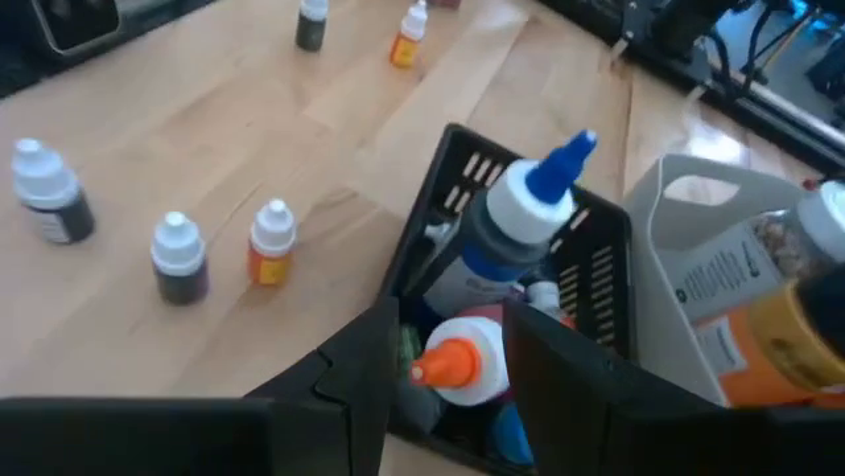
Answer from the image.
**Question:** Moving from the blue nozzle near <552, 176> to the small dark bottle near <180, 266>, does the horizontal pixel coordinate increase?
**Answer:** No

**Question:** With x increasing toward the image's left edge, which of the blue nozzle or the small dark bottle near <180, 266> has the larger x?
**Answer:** The small dark bottle

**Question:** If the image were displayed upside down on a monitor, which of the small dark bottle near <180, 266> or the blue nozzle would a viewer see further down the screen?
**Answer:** The blue nozzle

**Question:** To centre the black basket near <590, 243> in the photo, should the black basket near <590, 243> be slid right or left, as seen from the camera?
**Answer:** Left

